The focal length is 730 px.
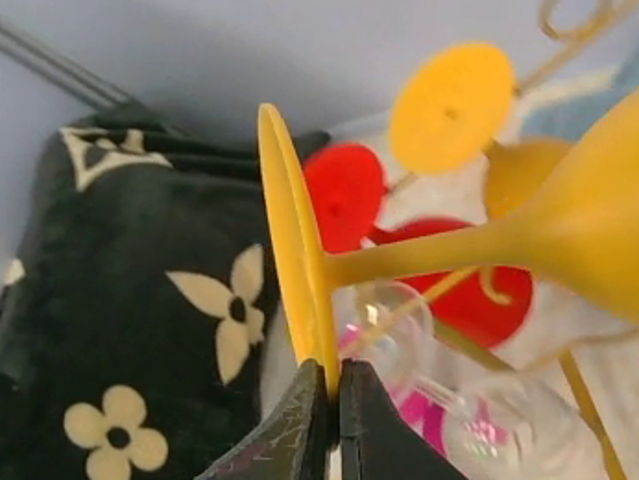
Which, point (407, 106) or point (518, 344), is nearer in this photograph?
point (407, 106)

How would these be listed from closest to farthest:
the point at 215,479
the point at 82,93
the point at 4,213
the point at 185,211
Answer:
the point at 215,479 < the point at 185,211 < the point at 4,213 < the point at 82,93

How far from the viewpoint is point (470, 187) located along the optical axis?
2.615 ft

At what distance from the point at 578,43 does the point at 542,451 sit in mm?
495

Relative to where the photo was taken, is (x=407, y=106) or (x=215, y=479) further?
(x=407, y=106)

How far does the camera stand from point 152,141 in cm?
91.5

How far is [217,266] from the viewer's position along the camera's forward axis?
85.3 cm

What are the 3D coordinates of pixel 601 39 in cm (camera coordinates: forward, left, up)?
(71.7, -28.3, 20.1)

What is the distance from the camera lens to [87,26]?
920mm

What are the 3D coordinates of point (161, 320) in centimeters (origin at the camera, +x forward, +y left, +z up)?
(80.9, 17.4, -8.9)

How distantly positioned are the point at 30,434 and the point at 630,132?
75.8 centimetres

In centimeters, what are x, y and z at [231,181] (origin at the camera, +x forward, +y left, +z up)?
(90.7, 10.7, 7.1)

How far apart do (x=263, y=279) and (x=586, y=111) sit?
0.415m

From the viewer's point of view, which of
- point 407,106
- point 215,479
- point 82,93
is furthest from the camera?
point 82,93

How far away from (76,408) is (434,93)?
1.826 ft

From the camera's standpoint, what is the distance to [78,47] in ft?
3.172

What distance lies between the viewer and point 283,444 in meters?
0.096

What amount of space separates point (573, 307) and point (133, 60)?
0.643 metres

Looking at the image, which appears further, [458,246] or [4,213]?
[4,213]

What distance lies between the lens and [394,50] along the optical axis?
0.828m

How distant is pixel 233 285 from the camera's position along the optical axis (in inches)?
33.80

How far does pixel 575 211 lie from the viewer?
12.5 centimetres

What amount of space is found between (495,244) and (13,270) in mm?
825
